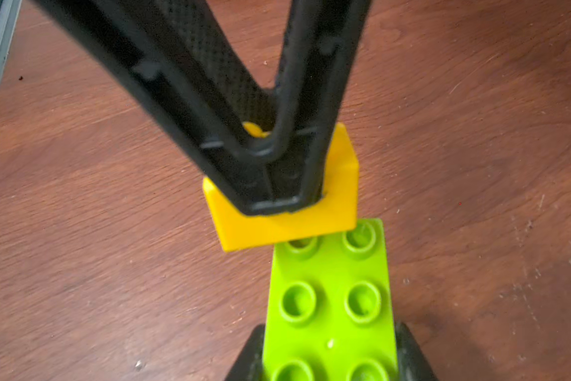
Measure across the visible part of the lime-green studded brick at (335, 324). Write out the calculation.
Actual size ≈ 3.1 cm
Opposite edges: (266, 326), (393, 324)
Size in the image = sqrt((393 - 266)^2 + (326 - 324)^2) = 127 px
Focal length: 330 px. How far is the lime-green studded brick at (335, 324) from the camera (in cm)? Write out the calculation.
Depth = focal length * actual size / size in the image = 330 * 3.1 / 127 = 8.1 cm
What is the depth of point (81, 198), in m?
0.188
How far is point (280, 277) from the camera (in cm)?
8.8
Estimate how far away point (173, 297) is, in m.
0.151
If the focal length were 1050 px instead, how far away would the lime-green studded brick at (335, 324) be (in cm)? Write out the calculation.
Depth = focal length * actual size / size in the image = 1050 * 3.1 / 127 = 25.6 cm
